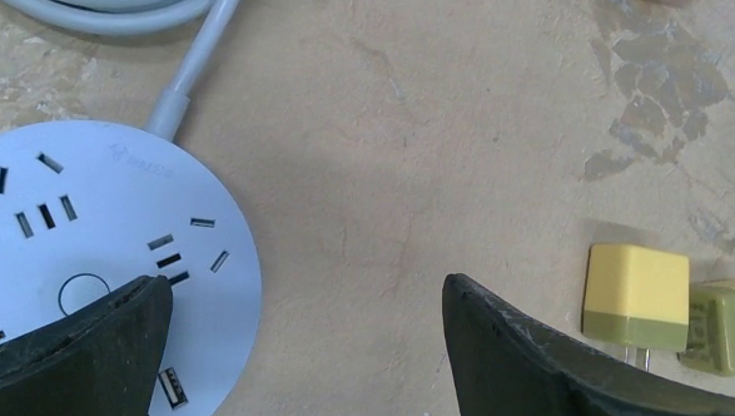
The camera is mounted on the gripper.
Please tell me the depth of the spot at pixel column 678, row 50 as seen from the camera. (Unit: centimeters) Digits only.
29.6

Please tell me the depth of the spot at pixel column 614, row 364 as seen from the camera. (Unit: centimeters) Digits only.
9.0

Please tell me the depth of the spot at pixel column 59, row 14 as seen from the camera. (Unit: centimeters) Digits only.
16.6

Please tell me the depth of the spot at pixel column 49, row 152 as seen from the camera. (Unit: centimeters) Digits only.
15.2

